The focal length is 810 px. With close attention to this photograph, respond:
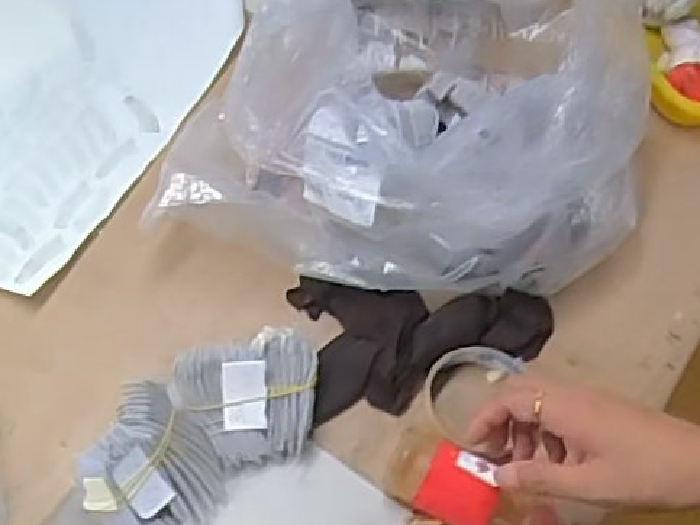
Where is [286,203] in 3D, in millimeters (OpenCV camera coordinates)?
(-58, -53, 728)

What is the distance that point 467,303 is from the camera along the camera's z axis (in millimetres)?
688

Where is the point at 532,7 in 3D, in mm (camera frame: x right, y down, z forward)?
(190, -271, 890)

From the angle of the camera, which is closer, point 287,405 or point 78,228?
point 287,405

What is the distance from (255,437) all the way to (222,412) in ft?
0.103

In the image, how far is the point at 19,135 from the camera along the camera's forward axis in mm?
762

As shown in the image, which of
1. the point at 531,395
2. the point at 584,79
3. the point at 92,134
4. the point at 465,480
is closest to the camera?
the point at 531,395

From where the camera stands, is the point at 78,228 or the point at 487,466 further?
the point at 78,228

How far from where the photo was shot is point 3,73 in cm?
80.7

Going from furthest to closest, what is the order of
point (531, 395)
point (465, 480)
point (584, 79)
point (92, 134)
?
point (92, 134)
point (584, 79)
point (465, 480)
point (531, 395)

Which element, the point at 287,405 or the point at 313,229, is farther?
the point at 313,229

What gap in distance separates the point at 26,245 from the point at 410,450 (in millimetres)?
372

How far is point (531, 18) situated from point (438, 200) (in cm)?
35.2

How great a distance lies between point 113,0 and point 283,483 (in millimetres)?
545

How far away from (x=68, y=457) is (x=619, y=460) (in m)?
0.388

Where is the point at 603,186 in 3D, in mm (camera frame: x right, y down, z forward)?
(199, -62, 690)

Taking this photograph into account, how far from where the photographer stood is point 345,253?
26.70 inches

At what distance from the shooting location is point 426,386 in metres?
0.662

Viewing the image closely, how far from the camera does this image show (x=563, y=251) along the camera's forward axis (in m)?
0.701

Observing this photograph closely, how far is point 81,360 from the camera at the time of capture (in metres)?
0.649

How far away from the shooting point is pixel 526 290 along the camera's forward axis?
0.709 meters

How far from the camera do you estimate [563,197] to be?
0.672 meters

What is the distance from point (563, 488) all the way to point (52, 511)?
35.2 centimetres
